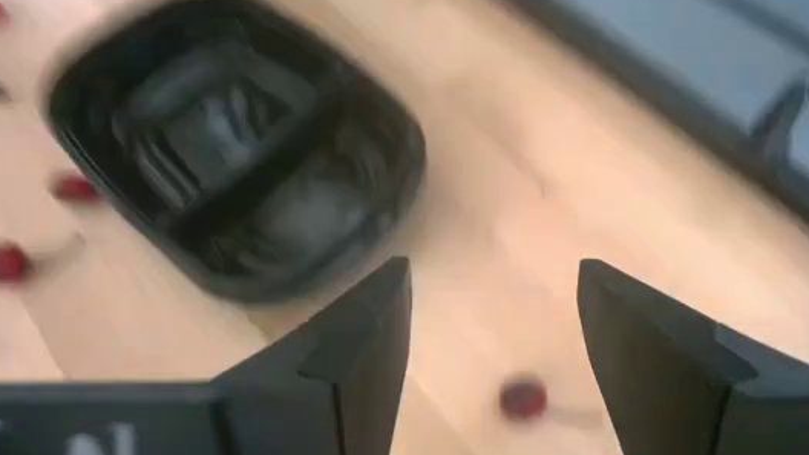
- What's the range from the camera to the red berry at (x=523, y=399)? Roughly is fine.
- 0.26 m, roughly.
